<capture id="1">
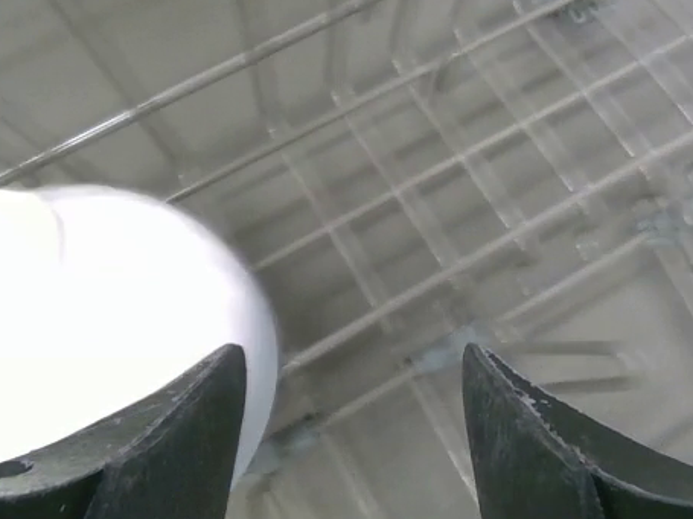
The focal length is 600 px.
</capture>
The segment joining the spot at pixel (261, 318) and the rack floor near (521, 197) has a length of 15.8 centimeters.
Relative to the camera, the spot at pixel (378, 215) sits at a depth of 26.6 centimeters.
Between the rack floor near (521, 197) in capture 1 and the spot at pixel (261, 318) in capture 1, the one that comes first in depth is the spot at pixel (261, 318) in capture 1.
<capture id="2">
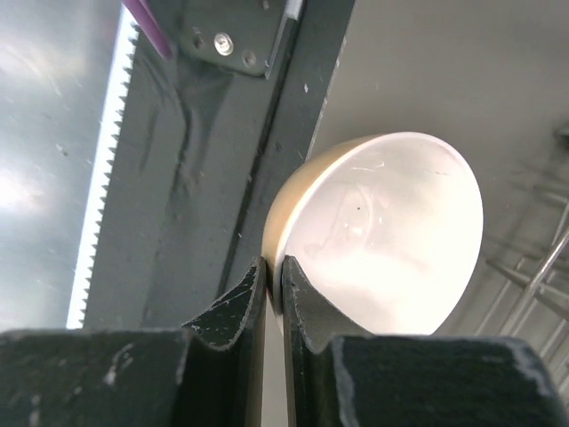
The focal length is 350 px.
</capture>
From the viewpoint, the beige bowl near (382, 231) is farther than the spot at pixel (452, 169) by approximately 3.6 centimeters.
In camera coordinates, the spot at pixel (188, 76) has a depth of 27.0 centimeters.
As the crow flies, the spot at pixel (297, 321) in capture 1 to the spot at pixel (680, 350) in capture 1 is 17.5 centimeters.
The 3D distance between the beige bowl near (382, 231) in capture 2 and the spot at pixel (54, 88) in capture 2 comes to 27.9 centimeters.
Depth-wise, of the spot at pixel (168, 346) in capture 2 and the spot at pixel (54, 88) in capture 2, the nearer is the spot at pixel (168, 346) in capture 2.
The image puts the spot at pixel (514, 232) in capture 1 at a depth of 26.9 centimeters.
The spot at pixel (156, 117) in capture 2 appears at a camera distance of 27.8 centimeters.
